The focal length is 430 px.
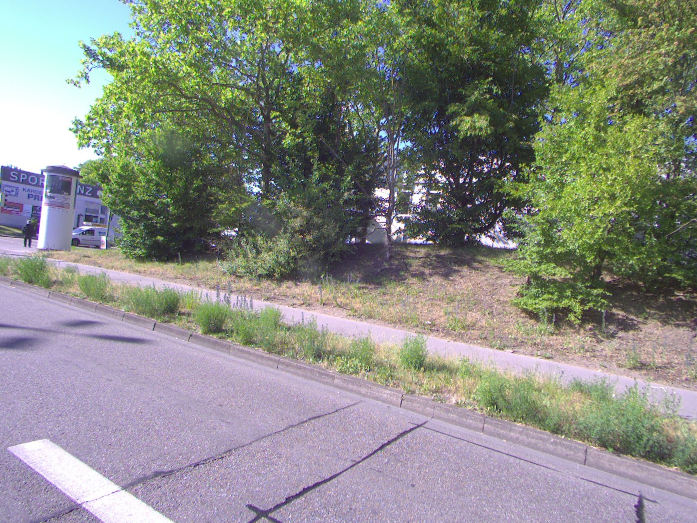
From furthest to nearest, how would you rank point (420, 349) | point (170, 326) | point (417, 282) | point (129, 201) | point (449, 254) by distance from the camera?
1. point (129, 201)
2. point (449, 254)
3. point (417, 282)
4. point (170, 326)
5. point (420, 349)

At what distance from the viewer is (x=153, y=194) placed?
16.6 metres

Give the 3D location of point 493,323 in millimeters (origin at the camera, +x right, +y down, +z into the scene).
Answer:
(3382, 1392, 9883)

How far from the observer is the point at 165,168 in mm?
16710

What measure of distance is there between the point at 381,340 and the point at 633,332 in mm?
5474

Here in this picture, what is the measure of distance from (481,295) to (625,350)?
3741 millimetres

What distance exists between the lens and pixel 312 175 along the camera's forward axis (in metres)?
17.0

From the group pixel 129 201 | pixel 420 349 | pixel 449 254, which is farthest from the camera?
pixel 129 201

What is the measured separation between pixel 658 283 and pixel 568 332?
3.58 m

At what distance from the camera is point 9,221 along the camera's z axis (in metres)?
47.3

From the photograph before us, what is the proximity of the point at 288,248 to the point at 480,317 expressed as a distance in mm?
6494

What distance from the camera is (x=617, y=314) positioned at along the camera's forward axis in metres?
9.68

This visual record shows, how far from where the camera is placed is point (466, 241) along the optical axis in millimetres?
15869

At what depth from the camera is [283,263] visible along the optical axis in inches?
548

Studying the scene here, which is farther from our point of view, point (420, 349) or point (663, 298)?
point (663, 298)

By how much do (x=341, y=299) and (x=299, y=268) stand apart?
2473 mm

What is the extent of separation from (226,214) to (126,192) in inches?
185

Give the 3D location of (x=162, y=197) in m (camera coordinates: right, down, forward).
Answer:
(-7.22, -2.39, 17.00)

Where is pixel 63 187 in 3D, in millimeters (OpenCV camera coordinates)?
(-13852, -3445, 21391)

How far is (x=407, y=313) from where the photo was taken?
10.6m

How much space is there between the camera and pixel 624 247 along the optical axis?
8.95 meters

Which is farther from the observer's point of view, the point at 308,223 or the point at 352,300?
the point at 308,223
